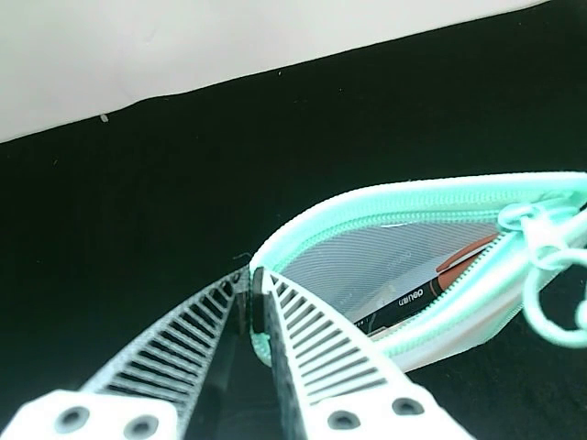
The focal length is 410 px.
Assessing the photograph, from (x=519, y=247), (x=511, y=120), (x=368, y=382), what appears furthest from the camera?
(x=511, y=120)

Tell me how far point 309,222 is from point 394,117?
0.136 meters

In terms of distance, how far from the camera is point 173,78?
26.4cm

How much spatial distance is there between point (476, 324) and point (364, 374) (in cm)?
7.3

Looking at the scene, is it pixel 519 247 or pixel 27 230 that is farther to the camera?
pixel 27 230

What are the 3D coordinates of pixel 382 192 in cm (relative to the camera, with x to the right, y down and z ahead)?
(3.1, -1.0, 14.4)

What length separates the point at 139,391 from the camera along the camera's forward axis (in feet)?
0.281

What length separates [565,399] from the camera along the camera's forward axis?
238mm

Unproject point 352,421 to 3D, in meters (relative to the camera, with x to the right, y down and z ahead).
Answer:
(0.011, 0.036, 0.075)

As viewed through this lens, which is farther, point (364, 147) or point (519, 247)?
point (364, 147)

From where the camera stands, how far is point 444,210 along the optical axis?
14.5cm

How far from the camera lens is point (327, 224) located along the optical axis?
0.489 ft

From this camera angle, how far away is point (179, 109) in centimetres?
26.3

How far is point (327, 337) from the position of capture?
9.7 centimetres

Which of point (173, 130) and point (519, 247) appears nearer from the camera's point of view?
point (519, 247)

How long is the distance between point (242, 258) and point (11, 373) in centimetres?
16.5

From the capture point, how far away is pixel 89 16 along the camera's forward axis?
268 millimetres

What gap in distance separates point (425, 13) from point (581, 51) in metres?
0.096

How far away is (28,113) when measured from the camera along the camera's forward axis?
10.61 inches

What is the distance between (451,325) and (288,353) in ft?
0.230

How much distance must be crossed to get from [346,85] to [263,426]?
0.696 ft

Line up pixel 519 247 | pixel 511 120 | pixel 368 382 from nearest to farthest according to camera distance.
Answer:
pixel 368 382, pixel 519 247, pixel 511 120

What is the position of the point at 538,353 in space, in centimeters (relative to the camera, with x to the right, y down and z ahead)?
(14.2, 7.6, 24.1)
